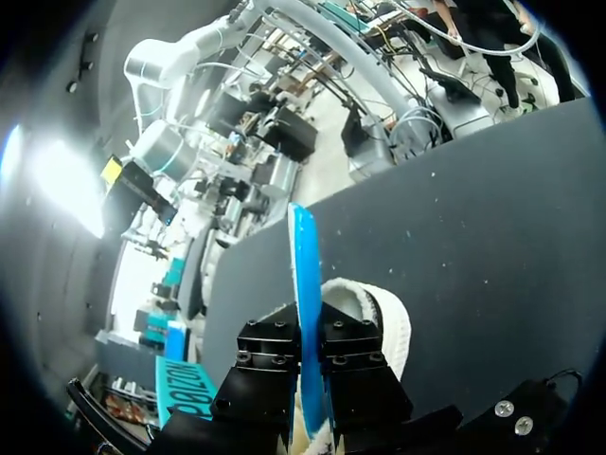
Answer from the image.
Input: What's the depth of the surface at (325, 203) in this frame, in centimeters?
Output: Roughly 28.6 cm.
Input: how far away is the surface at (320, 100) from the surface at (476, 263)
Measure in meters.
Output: Roughly 3.313 m.
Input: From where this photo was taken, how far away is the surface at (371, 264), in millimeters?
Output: Roughly 186 mm.
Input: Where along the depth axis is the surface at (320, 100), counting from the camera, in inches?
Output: Roughly 105.0 in.
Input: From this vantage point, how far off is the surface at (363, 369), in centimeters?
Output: Roughly 6.2 cm.
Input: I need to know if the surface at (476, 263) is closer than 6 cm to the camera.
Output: No.
